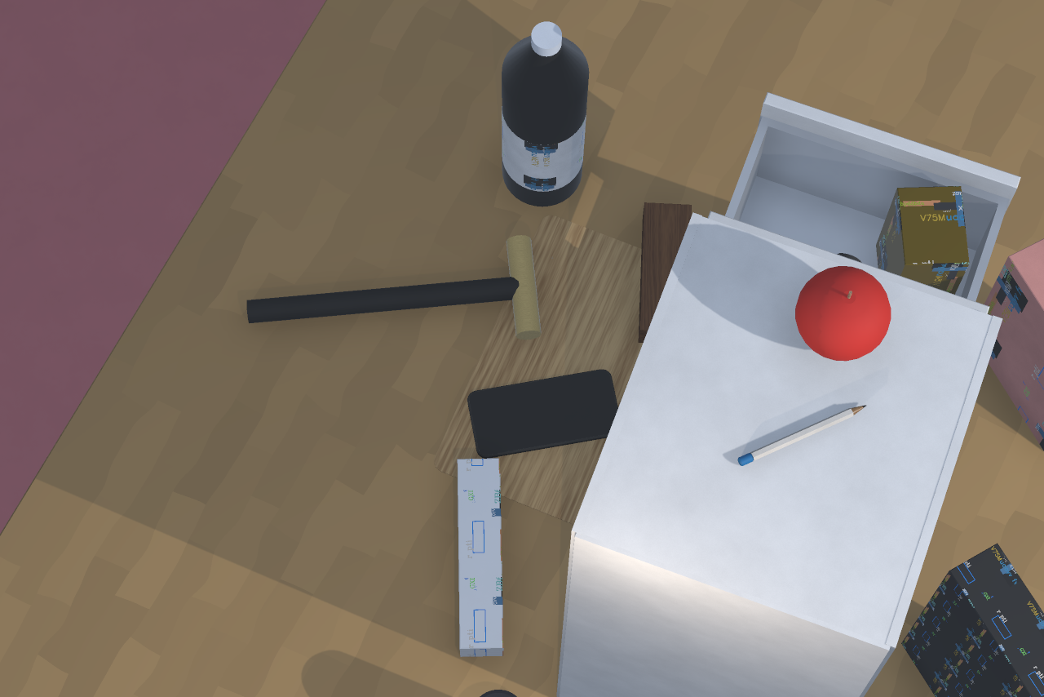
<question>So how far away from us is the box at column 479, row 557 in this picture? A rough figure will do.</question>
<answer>242 centimeters</answer>
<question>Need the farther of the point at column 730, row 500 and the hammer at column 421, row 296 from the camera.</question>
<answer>the hammer at column 421, row 296</answer>
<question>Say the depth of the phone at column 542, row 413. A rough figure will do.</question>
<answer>250 centimeters</answer>
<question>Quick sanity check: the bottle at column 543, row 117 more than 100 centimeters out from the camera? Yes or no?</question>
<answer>yes</answer>
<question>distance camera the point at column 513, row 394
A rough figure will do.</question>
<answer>251 centimeters</answer>
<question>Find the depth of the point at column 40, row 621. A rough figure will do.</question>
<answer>243 centimeters</answer>
